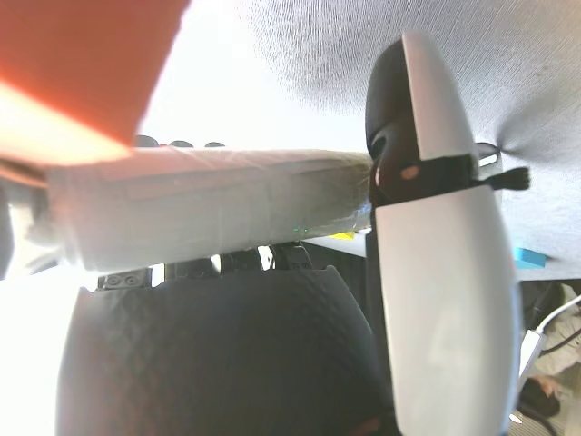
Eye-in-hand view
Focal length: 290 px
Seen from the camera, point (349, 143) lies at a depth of 21.6cm.
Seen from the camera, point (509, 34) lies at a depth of 10.1cm.
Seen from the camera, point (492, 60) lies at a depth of 11.4cm.
